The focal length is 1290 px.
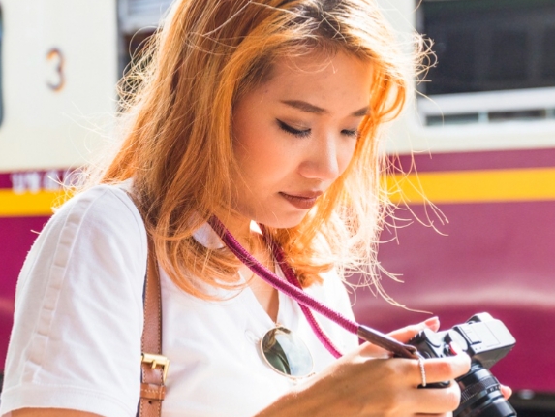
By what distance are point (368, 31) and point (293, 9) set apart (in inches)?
4.5

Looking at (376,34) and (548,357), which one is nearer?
(376,34)

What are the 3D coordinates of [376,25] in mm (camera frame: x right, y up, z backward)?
(124, 230, -1621)

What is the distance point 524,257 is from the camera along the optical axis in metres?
4.45

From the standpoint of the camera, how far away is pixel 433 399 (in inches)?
53.0

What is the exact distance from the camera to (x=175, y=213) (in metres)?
1.56

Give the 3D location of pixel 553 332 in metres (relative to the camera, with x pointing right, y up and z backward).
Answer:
(0.93, -0.42, -4.39)

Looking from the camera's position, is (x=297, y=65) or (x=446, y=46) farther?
(x=446, y=46)

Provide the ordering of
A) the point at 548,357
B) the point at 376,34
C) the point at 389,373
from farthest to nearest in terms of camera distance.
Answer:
the point at 548,357
the point at 376,34
the point at 389,373

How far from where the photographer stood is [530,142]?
4460 mm

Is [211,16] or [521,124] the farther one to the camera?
[521,124]

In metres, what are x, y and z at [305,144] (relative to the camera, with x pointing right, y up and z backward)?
(0.03, 0.08, -1.59)

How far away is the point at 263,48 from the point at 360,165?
14.4 inches

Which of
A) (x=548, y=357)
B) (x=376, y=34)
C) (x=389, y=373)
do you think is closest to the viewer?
(x=389, y=373)

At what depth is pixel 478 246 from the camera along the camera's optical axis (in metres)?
4.54

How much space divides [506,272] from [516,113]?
0.57 metres

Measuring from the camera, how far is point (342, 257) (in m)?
1.84

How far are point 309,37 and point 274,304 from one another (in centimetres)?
37

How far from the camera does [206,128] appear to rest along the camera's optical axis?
156cm

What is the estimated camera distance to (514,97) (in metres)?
4.55

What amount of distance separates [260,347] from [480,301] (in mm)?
3007

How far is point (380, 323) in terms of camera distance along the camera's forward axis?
474 centimetres

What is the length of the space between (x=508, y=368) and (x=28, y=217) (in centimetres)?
214
